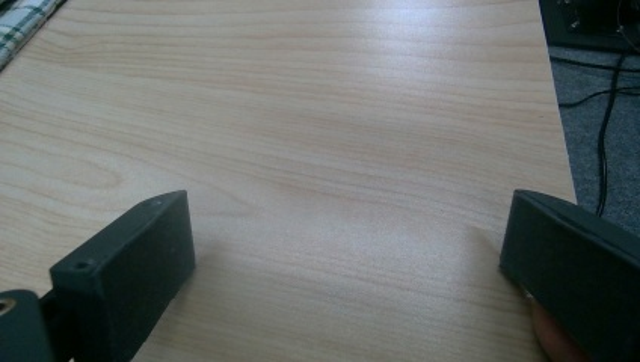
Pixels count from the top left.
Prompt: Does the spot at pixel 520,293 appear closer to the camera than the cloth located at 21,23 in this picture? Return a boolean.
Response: true

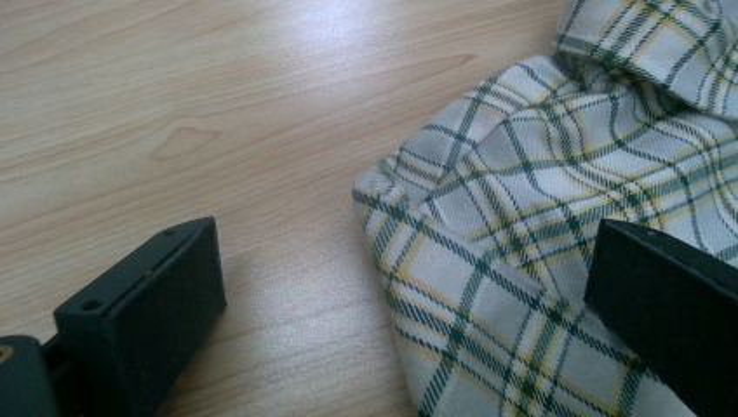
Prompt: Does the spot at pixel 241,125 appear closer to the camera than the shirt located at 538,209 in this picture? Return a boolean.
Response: false

